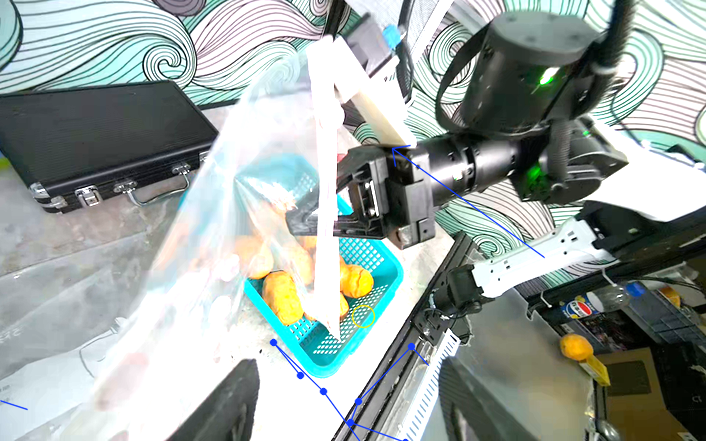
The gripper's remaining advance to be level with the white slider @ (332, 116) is 9.5 centimeters.
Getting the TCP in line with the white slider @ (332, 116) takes 1.0 centimeters to the left and 7.6 centimeters up.
